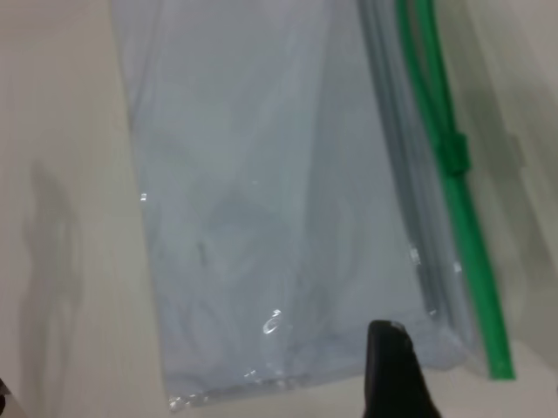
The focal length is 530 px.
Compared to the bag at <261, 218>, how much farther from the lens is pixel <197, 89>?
about 4.0 cm

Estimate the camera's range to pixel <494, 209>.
about 17.3 cm

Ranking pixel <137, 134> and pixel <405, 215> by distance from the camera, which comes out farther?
pixel <137, 134>

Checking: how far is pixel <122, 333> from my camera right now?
about 38.5 cm

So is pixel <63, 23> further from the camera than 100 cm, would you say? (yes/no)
no

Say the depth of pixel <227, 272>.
about 28.3 cm

